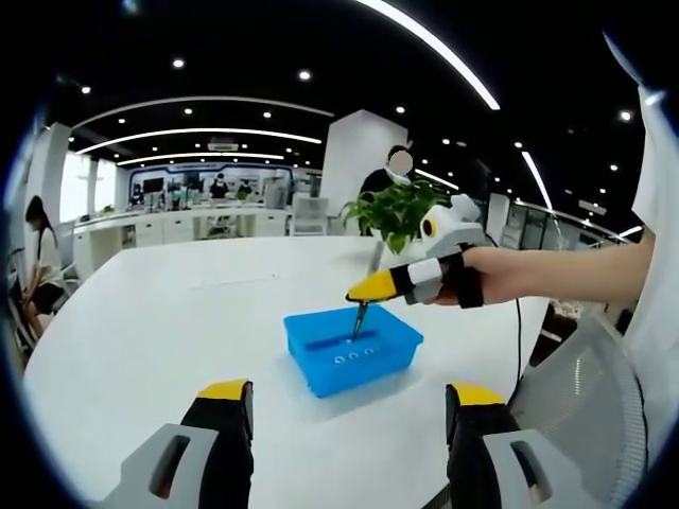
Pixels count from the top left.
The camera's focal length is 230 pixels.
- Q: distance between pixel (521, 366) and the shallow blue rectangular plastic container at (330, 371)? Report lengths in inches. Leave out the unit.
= 13.9
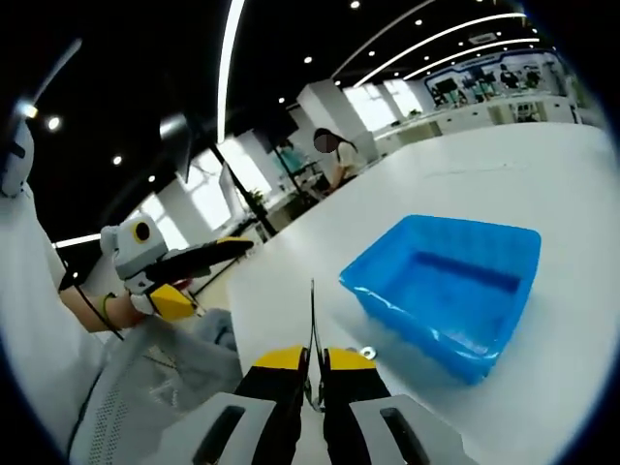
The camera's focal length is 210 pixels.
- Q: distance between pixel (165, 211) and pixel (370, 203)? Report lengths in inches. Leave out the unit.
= 177.0
